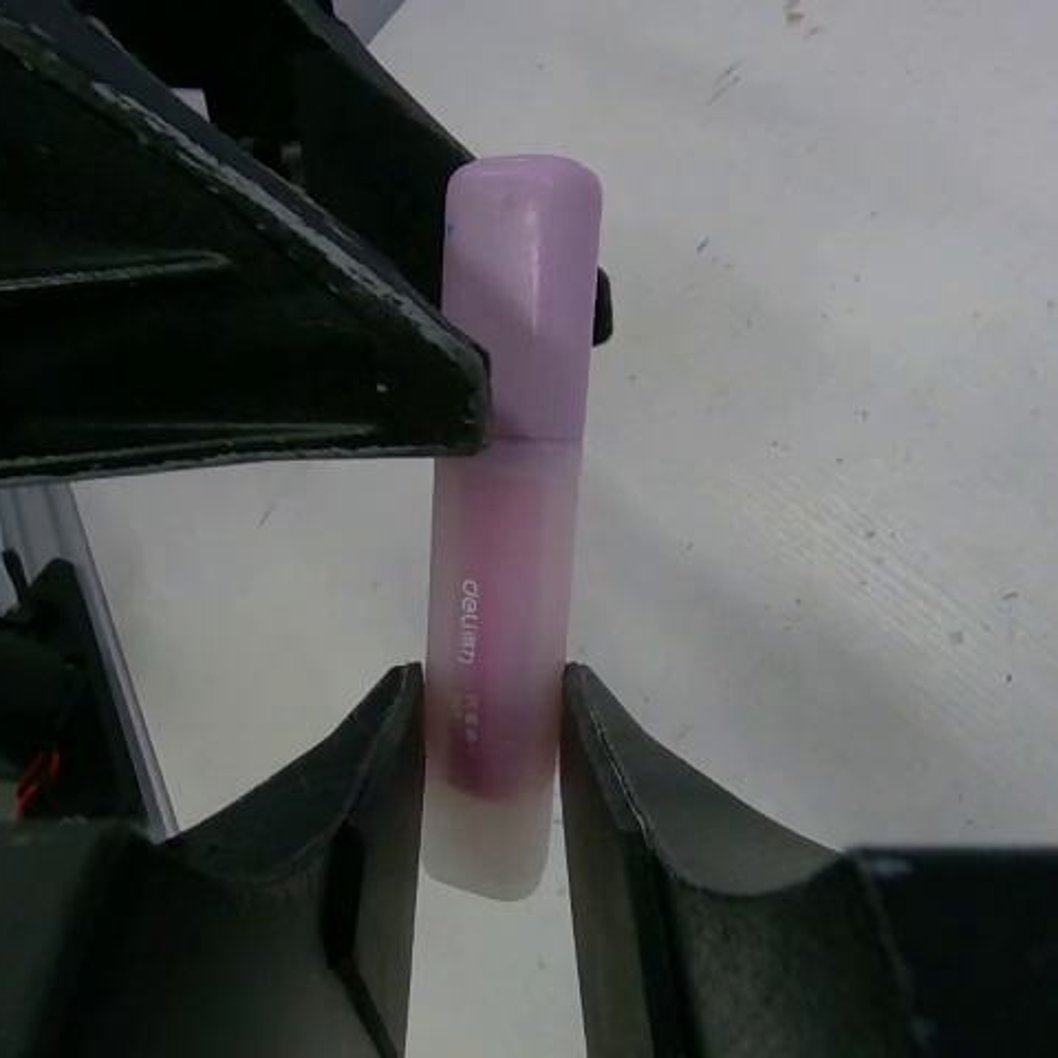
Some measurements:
> Next: overall length of the lilac highlighter. Answer in metres. Roughly is fine. Format: JSON
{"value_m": 0.11}
> Planning a pinch grasp: is the lilac highlighter narrower than the 0.01 m finger gap? Format: JSON
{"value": false}
